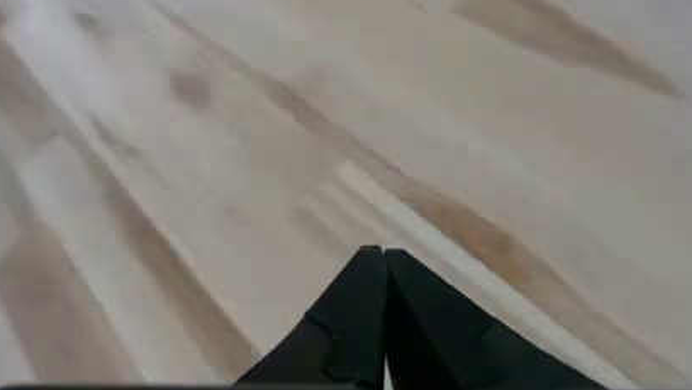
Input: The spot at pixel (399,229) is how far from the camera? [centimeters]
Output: 24.0cm.
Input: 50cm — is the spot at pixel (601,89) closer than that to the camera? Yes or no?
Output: Yes.
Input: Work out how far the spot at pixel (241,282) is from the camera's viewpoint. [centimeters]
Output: 25.2cm.
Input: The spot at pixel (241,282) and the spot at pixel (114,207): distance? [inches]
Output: 3.8in.
